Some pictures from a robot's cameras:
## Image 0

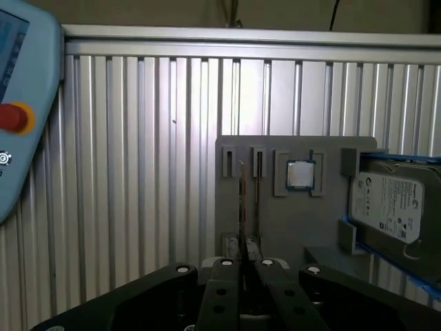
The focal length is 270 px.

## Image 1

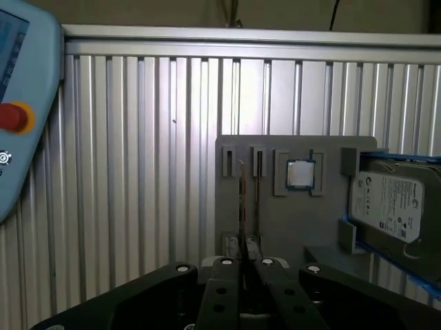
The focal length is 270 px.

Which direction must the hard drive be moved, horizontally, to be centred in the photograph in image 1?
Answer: Left.
